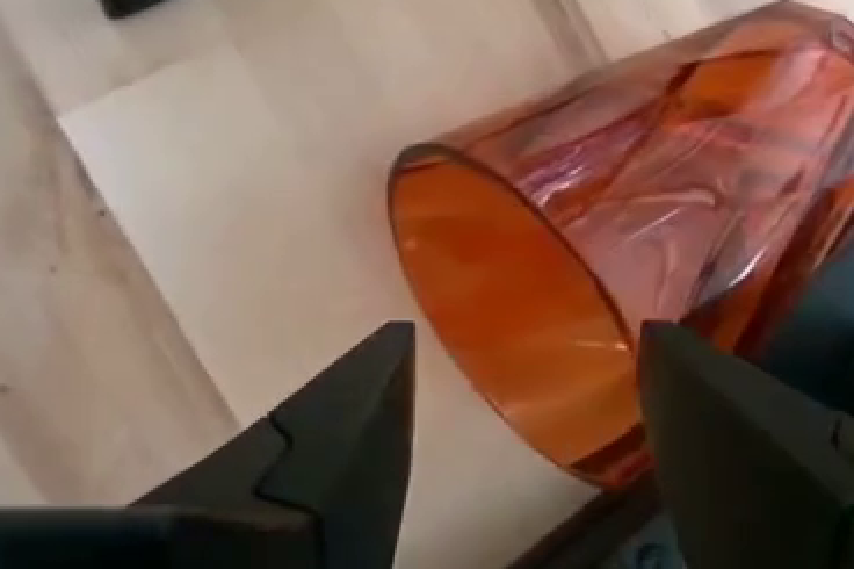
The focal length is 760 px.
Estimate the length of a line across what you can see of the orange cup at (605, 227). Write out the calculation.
Real size ≈ 12.8 cm
Edges: (465, 371), (817, 11)
Size in pixels = √((817 − 465)² + (371 − 11)²) = 503 px
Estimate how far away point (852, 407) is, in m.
0.21
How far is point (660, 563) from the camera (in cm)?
20.4
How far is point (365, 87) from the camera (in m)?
0.21
